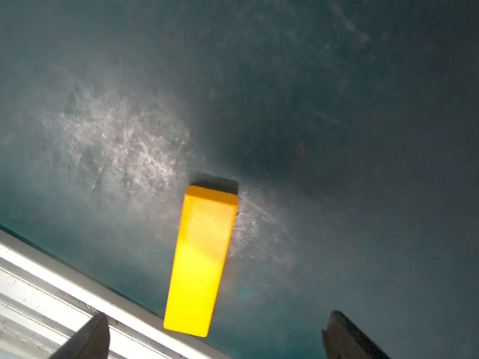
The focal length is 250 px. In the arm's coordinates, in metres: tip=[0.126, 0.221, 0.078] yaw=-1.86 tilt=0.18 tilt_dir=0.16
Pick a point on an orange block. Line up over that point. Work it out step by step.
Orange block: at (203, 262)
Going straight down, the gripper lands at: (218, 254)
Offset right in the image ≈ -0.009 m
Offset up in the image ≈ -0.006 m
Image right, in the arm's axes = (cos(yaw), sin(yaw)) = (cos(-1.86), sin(-1.86)) = (-0.285, -0.958)
Image up, in the arm's axes = (-sin(yaw), cos(yaw)) = (0.958, -0.285)
Move = offset right × image right + offset up × image up = -0.009 × (-0.285, -0.958) + (-0.006) × (0.958, -0.285) = (-0.003, 0.010) m
Goal = tip + move = (0.126, 0.221) + (-0.003, 0.010) = (0.123, 0.231) m
Length of the move = √((-0.003)² + 0.010²) = 0.010 m
Lined up to begin with (within 0.02 m)? 0.010 < 0.02, so yes
